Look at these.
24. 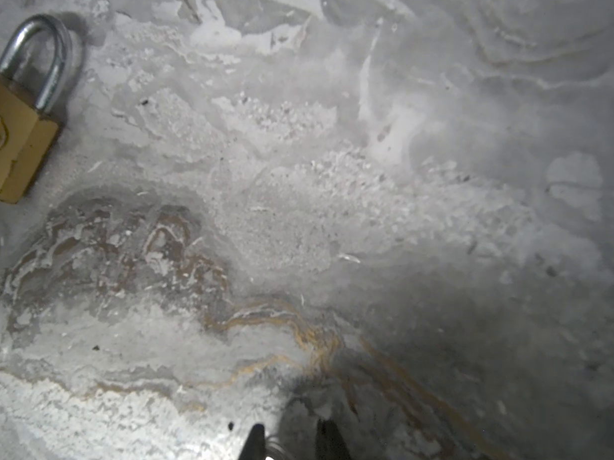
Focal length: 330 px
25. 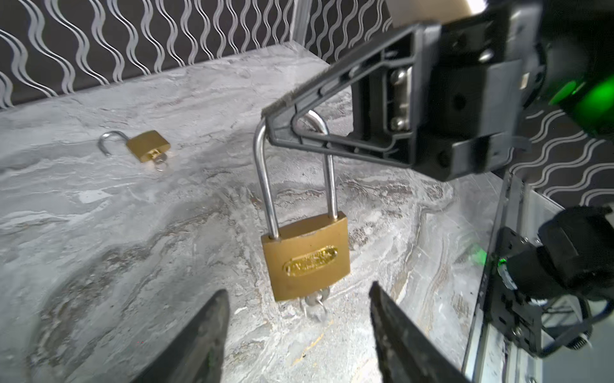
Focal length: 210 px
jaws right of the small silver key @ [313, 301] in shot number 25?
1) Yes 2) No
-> 2
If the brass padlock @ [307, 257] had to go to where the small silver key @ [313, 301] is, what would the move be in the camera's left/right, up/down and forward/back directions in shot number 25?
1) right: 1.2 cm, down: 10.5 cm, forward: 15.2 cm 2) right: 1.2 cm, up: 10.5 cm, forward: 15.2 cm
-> 1
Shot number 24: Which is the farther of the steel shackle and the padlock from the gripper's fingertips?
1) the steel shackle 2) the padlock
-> 1
